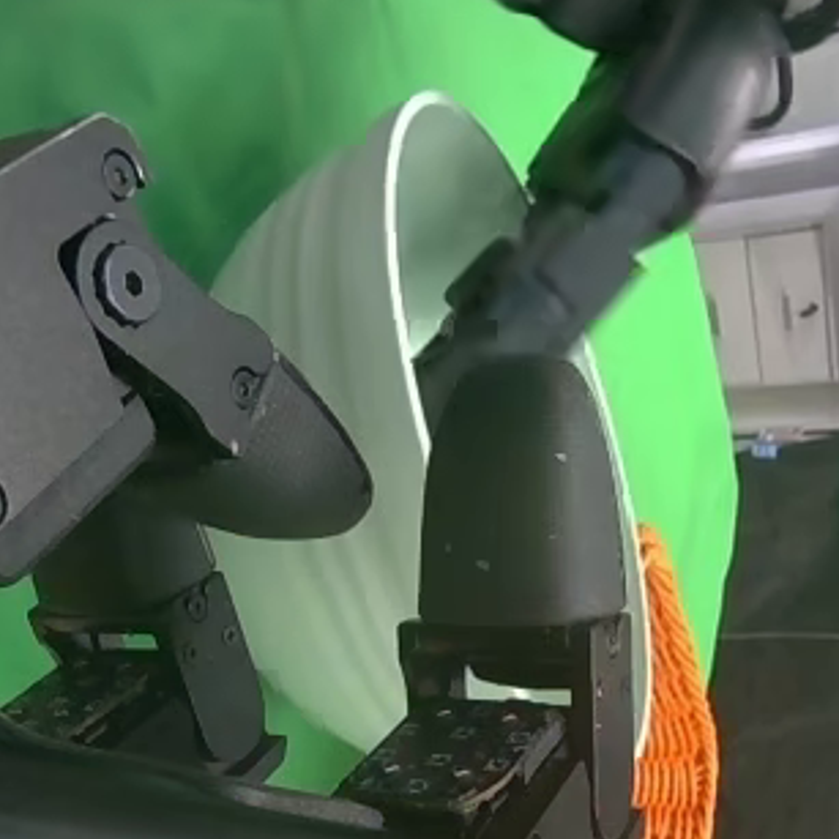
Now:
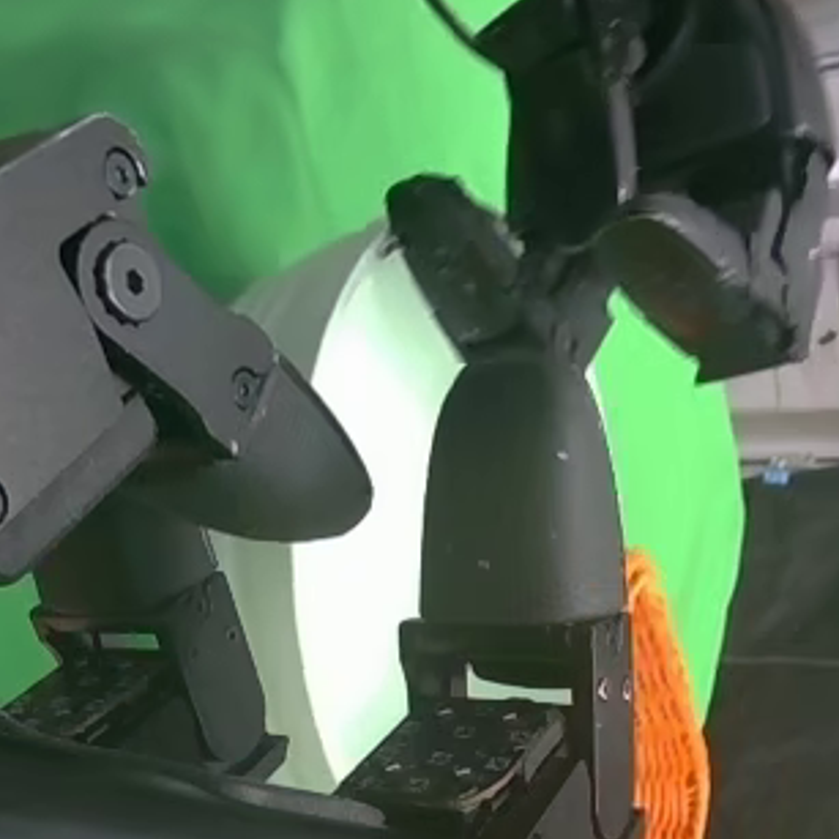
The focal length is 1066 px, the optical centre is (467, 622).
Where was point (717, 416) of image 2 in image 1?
[711, 391]
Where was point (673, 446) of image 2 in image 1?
[668, 420]
